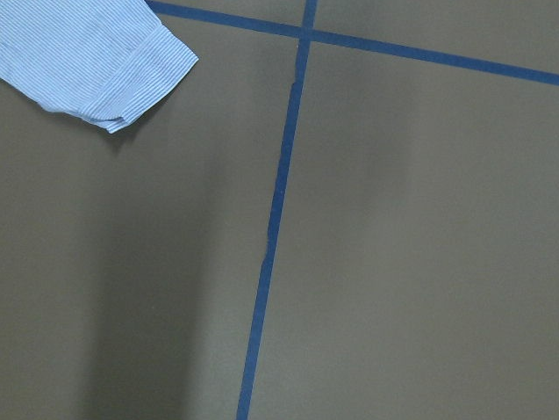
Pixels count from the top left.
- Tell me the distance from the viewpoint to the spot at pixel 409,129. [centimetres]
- 35.8 cm
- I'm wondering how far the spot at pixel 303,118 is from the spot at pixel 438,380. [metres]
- 0.260 m
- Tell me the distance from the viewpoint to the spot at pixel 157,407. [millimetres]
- 348 mm
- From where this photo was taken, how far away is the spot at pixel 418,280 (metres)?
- 0.357 m
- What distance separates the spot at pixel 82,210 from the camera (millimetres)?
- 347 mm
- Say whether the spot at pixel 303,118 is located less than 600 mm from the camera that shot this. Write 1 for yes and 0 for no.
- 1
